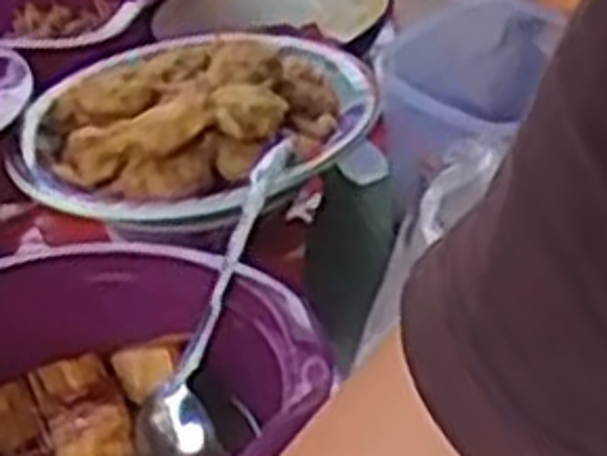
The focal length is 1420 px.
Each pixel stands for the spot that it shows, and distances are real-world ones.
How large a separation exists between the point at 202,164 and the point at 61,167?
86mm

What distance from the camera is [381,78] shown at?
807mm

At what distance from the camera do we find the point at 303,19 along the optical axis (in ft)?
3.390

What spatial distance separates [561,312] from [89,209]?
52.6 centimetres

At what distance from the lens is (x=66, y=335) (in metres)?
0.722

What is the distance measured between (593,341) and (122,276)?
0.479 m

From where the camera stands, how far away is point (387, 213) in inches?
32.41

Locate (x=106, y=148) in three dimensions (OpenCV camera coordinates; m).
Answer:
(-0.109, -0.044, 0.784)

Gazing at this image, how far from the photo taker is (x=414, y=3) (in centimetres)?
97.7

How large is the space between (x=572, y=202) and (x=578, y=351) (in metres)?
0.028

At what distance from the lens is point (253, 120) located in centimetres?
77.1

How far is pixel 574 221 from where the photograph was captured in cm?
26.0

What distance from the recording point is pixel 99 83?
84.0 cm

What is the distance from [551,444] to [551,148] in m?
0.058

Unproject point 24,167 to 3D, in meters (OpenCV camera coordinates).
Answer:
(-0.158, -0.034, 0.801)

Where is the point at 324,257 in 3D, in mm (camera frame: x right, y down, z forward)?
(11, 16, 785)

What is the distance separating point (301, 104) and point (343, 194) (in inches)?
2.27

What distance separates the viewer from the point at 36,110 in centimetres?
82.9
